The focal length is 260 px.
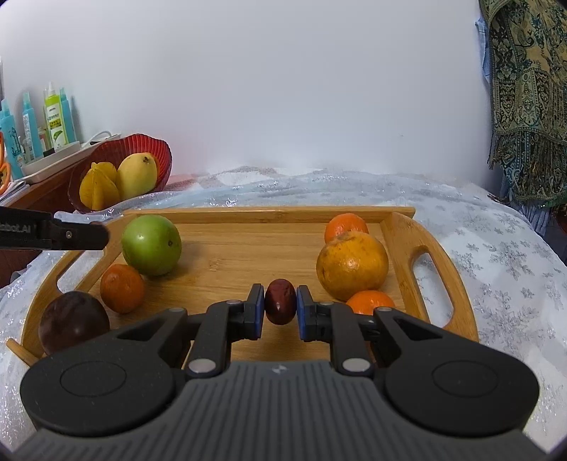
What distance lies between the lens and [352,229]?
0.220m

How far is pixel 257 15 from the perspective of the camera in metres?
0.425

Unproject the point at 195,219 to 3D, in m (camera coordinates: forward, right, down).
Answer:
(0.314, -0.106, -0.008)

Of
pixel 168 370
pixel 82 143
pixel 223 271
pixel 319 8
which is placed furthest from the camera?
pixel 82 143

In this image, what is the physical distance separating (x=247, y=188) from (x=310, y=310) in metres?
0.318

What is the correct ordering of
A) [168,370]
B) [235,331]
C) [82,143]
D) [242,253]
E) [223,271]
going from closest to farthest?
1. [168,370]
2. [235,331]
3. [223,271]
4. [242,253]
5. [82,143]

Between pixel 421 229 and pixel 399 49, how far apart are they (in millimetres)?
439

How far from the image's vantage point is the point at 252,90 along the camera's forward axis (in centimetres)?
51.7

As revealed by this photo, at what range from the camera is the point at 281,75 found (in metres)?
0.492

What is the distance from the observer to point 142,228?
0.684ft

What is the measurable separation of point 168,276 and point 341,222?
16.8 cm

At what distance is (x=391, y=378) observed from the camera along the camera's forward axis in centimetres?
4.9

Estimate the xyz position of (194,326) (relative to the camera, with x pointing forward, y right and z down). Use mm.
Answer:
(87, -31, 36)

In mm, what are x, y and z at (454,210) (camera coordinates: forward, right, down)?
(330, 256, -23)

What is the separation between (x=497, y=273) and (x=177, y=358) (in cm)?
28.8

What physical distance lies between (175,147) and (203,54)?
24.1cm

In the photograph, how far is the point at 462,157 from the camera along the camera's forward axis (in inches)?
19.90

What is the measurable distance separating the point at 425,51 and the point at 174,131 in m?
0.611

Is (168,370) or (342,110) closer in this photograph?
(168,370)

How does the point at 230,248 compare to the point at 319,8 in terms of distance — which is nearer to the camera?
the point at 230,248

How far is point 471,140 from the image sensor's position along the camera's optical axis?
1.574 feet

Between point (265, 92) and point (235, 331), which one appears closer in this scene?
point (235, 331)

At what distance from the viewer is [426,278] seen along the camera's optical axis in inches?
8.21
